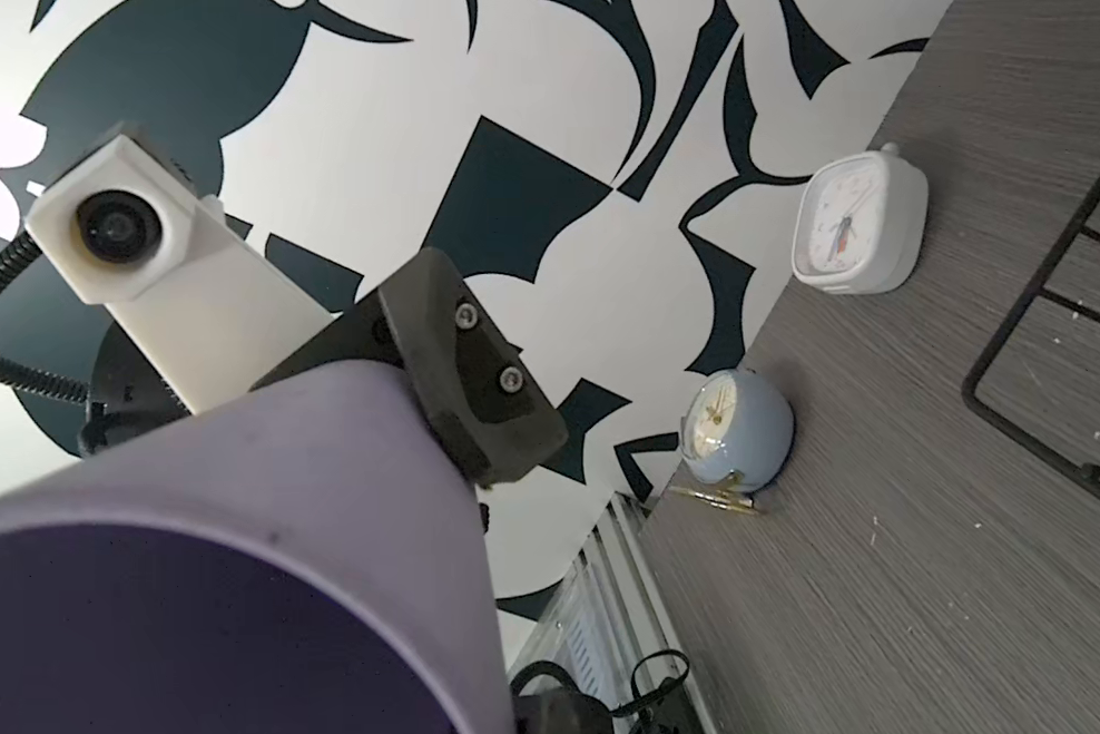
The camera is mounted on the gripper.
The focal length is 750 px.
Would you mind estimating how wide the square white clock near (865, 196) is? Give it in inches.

3.8

